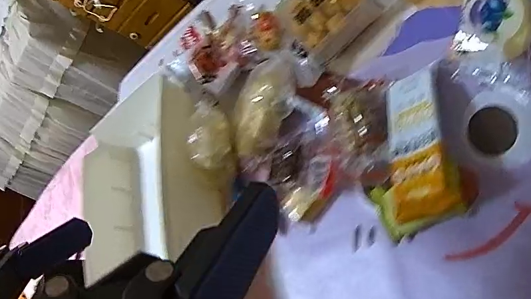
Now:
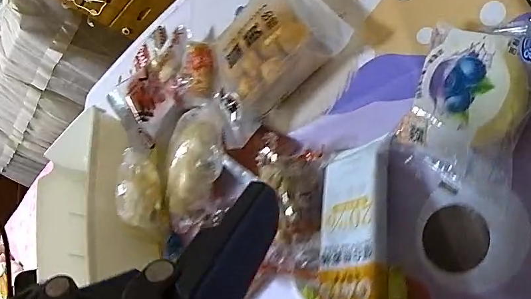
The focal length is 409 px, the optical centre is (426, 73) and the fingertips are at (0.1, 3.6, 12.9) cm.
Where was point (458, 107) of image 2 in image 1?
[490, 28]
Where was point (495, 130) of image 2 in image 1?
[516, 44]
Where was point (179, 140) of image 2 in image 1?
[253, 88]
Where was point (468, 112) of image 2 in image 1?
[498, 31]
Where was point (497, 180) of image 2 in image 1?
[520, 83]
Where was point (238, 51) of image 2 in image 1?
[306, 12]
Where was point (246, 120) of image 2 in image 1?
[315, 64]
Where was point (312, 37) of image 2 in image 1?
out of view
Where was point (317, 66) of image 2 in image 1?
[371, 20]
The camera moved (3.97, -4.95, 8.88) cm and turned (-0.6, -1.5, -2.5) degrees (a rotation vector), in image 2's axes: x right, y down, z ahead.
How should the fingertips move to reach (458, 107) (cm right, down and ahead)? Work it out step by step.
Match in image 1: (490, 28)
Lens distortion: small
Without the rotation = (490, 28) rotated by (0.6, 1.5, 2.5) degrees = (503, 27)
Disparity in y = 27 − 107 = -80 px
Pixels from centre = 27 − 73 = -46 px
Depth = (focal length × move down − pixels from centre × move ahead) / disparity = (409 × (-4.95) − (-46) × 8.88) / (-80) = (-2024.55 − (-408.48)) / (-80) = -1616.07 / (-80) = 20.2 cm
Right of the camera = (x − centre x) × depth / focal length = (458 − 426) × 20.2 / 409 = 1.6 cm
Down from the camera = (y − centre y) × depth / focal length = (107 − 73) × 20.2 / 409 = 1.7 cm
From the fingertips = (right, down, depth) − fingertips = (1.6, 1.7, 20.2) − (0.1, 3.6, 12.9) = (1.5, -1.9, 7.3) cm
Would the fingertips close on that exact spot? no
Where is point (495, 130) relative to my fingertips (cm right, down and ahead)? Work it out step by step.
Match in image 1: (516, 44)
Lens distortion: small
Without the rotation = (516, 44) rotated by (0.6, 1.5, 2.5) degrees = (529, 44)
Disparity in y = 44 − 130 = -86 px
Pixels from centre = 44 − 73 = -29 px
Depth = (focal length × move down − pixels from centre × move ahead) / disparity = (409 × (-4.95) − (-29) × 8.88) / (-86) = (-2024.55 − (-257.52)) / (-86) = -1767.03 / (-86) = 20.5 cm
Right of the camera = (x − centre x) × depth / focal length = (495 − 426) × 20.5 / 409 = 3.5 cm
Down from the camera = (y − centre y) × depth / focal length = (130 − 73) × 20.5 / 409 = 2.9 cm
From the fingertips = (right, down, depth) − fingertips = (3.5, 2.9, 20.5) − (0.1, 3.6, 12.9) = (3.4, -0.7, 7.6) cm
Would the fingertips close on that exact spot? no
